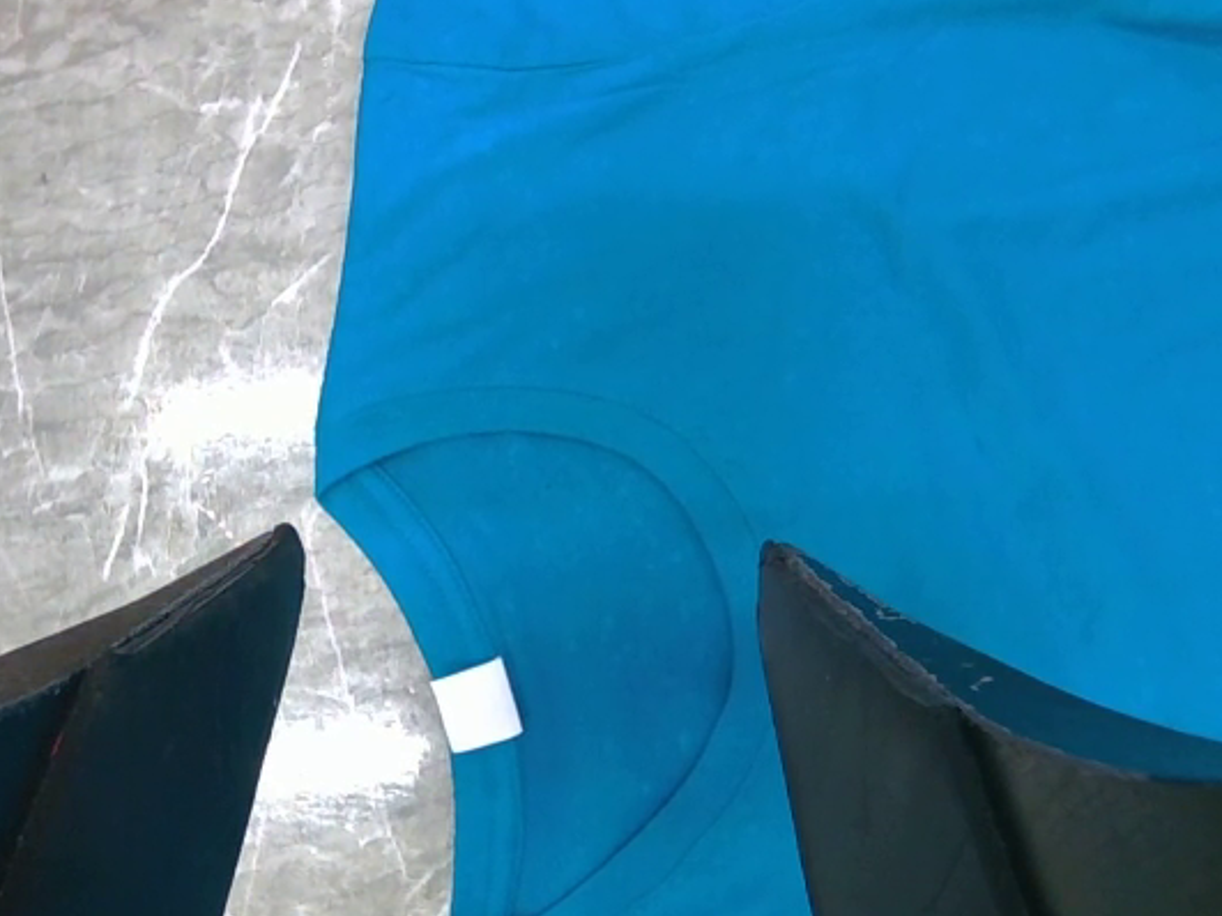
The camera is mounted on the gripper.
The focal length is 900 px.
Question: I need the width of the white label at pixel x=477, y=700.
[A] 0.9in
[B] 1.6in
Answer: A

